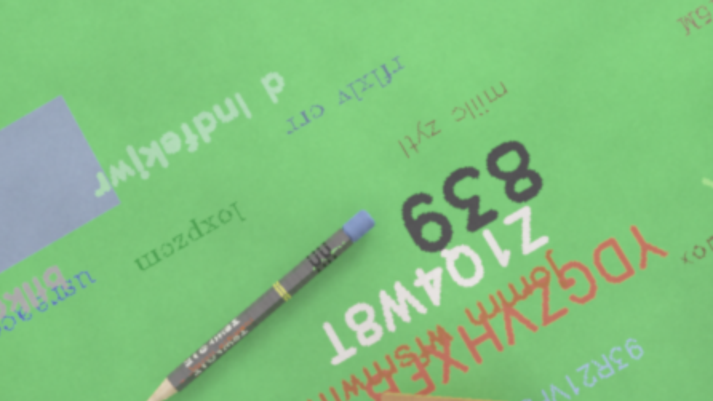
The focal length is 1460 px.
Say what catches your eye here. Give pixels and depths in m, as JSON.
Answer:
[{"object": "pencil", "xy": [262, 307], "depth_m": 0.586}]

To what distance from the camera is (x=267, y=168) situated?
600 millimetres

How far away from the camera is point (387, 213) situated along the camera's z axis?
0.595 metres

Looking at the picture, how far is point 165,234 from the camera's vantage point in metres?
0.600

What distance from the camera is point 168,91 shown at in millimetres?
607
